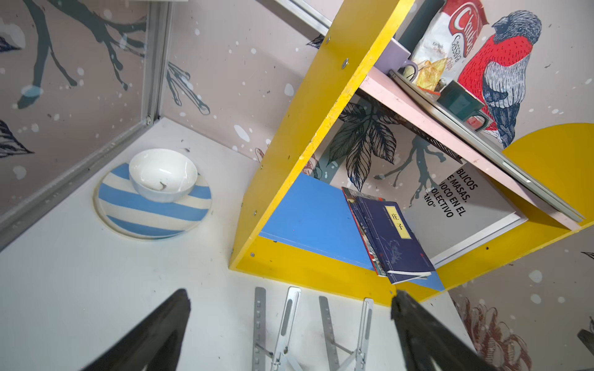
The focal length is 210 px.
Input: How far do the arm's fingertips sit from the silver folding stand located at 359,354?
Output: 36.4 centimeters
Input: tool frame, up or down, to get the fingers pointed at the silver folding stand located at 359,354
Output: down
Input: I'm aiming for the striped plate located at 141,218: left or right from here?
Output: left
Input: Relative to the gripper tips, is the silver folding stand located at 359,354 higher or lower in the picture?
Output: lower
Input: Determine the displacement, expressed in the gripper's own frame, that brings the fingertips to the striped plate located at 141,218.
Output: left 29.3 centimeters, down 15.3 centimeters, forward 26.6 centimeters
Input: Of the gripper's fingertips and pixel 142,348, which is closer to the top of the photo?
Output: the gripper's fingertips
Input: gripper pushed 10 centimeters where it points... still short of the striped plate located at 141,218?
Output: yes
